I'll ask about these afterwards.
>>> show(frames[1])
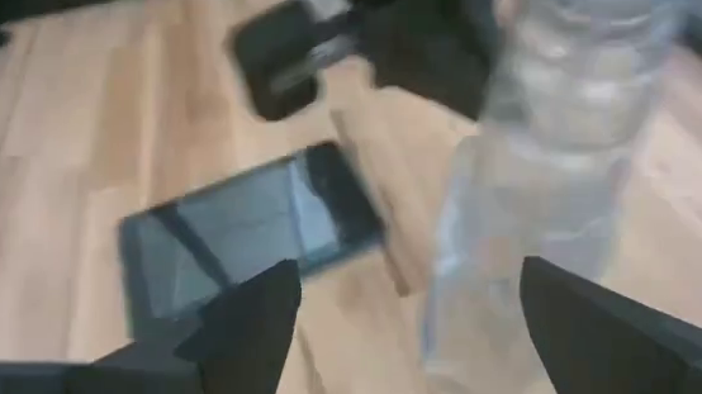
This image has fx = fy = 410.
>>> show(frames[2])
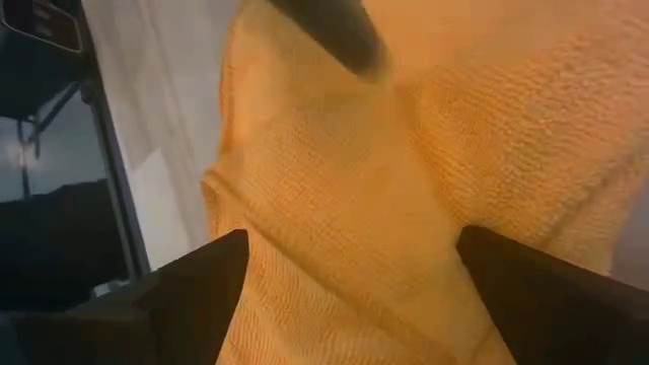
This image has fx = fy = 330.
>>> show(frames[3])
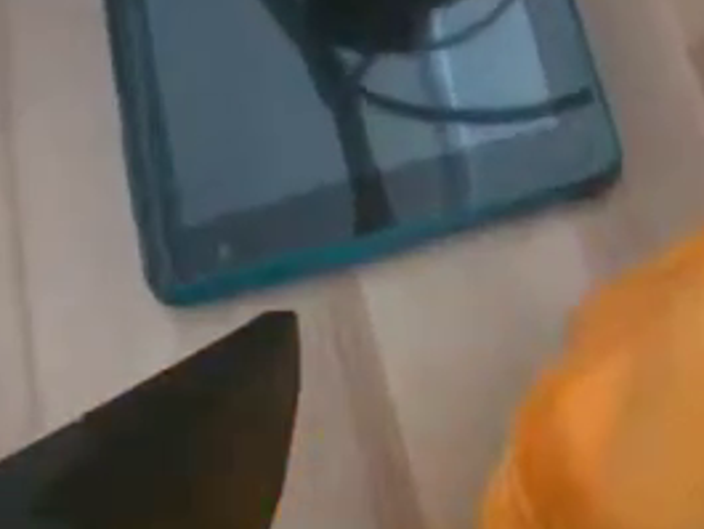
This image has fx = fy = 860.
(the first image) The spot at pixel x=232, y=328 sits 7 centimetres from the camera.
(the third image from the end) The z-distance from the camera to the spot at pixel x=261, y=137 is 39 centimetres.
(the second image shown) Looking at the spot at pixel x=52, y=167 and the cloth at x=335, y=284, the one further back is the spot at pixel x=52, y=167.
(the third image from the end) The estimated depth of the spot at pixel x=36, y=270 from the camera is 32 centimetres.
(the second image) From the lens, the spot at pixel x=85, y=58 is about 24 centimetres away.
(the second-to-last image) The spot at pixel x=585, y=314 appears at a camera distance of 6 centimetres.
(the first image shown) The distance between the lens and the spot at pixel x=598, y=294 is 8 centimetres.
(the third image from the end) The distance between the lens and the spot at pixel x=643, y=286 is 26 centimetres.
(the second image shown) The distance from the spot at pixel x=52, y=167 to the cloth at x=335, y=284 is 27 centimetres.
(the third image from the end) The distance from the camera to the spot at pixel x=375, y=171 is 35 centimetres.
